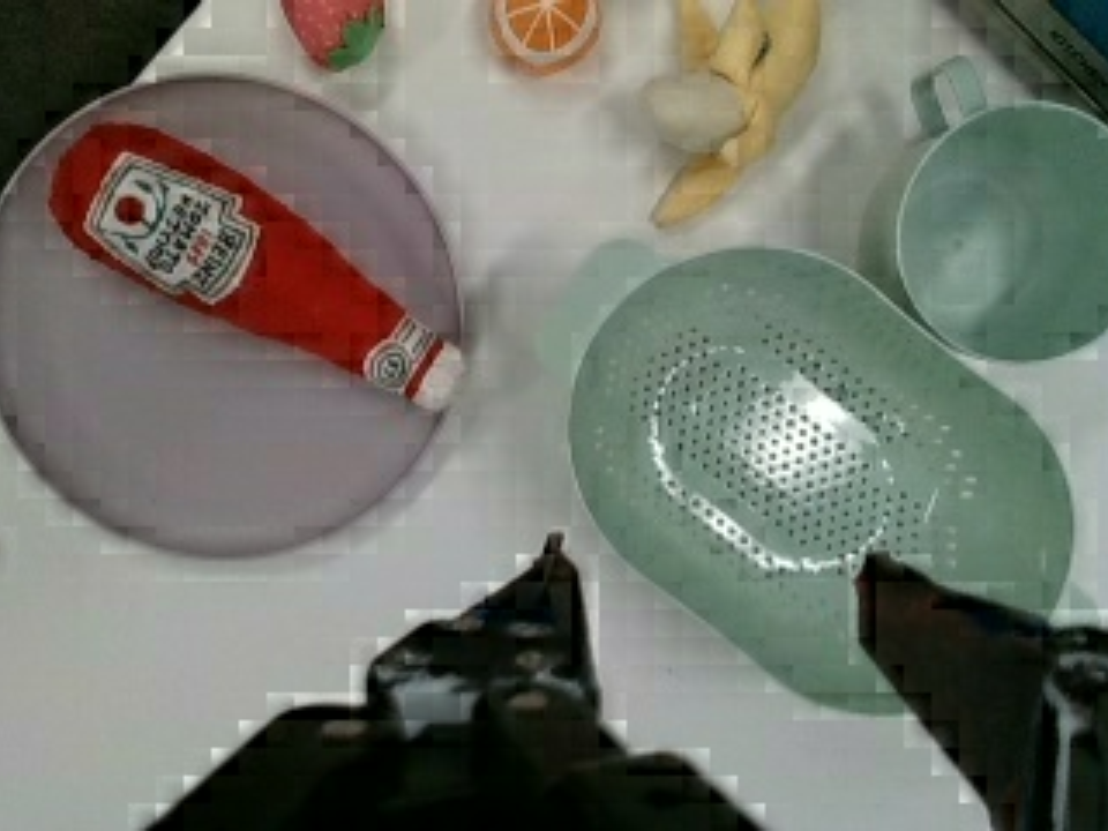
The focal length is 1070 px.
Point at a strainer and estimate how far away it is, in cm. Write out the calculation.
Location: (794, 441)
Edges: (686, 602), (909, 323)
Size in the image = √((909 - 686)² + (602 - 323)²) = 357 px
Physical size ≈ 17.0 cm
Depth = focal length × physical size / size in the image = 1070 × 17.0 / 357 = 51.0 cm
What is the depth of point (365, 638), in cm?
57.9
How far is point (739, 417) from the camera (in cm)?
54.9
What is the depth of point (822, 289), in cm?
50.6
